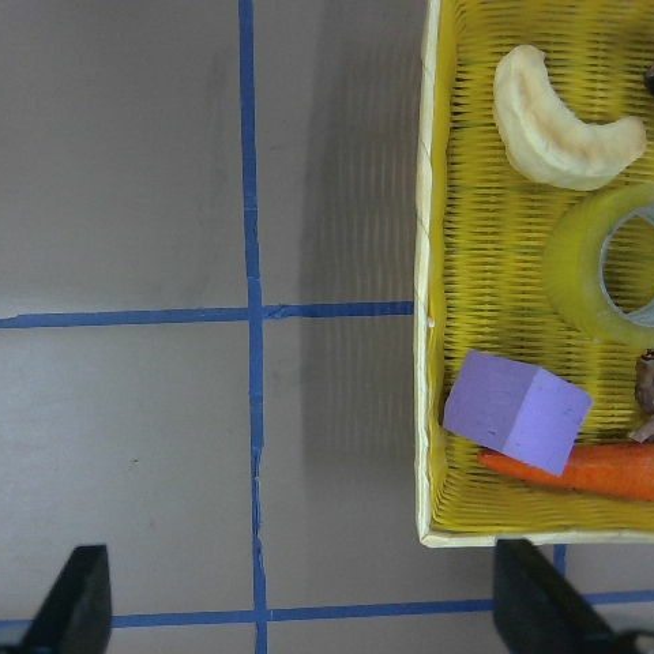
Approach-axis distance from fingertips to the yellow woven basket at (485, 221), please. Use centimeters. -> Still 31 centimeters.
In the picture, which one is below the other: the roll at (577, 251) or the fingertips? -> The fingertips appear below the roll at (577, 251) in the picture.
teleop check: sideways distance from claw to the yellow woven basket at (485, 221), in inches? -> 6 inches right, approximately.
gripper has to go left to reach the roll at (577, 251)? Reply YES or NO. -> NO
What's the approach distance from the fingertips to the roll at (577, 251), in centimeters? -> Roughly 27 centimeters.
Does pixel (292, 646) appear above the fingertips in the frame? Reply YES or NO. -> NO.
